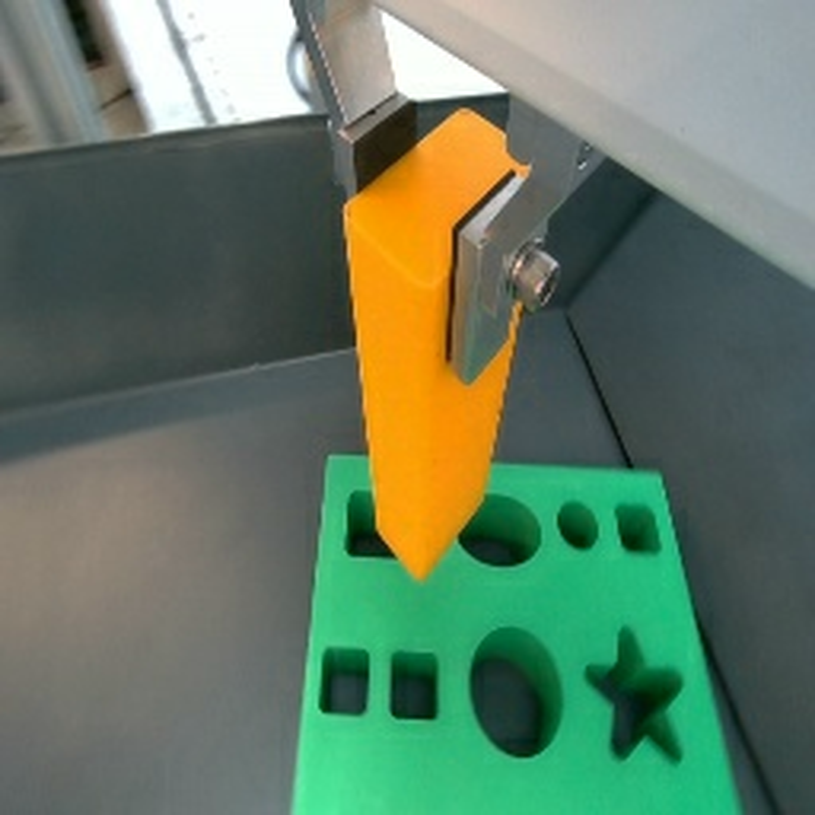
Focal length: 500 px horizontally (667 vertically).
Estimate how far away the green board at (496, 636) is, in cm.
29.4
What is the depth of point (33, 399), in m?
0.402
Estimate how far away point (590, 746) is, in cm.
26.4
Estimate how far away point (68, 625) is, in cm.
33.1
